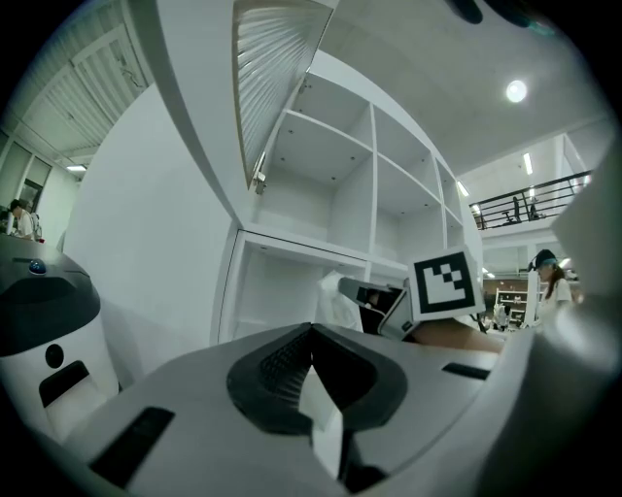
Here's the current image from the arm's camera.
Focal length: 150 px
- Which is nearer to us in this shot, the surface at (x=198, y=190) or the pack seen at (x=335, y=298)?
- I'd say the pack seen at (x=335, y=298).
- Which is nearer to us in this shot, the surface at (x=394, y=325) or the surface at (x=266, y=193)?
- I'd say the surface at (x=394, y=325).
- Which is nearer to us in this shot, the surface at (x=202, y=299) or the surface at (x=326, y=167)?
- I'd say the surface at (x=202, y=299).
